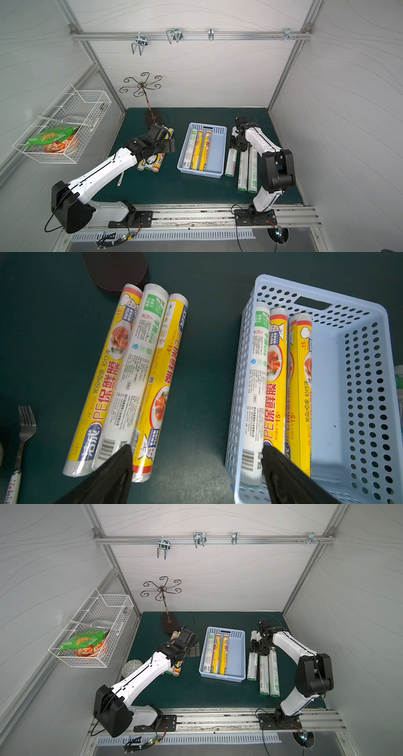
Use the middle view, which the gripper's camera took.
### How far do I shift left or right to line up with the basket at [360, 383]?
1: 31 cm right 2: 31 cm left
1

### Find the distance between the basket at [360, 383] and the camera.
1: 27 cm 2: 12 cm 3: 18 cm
1

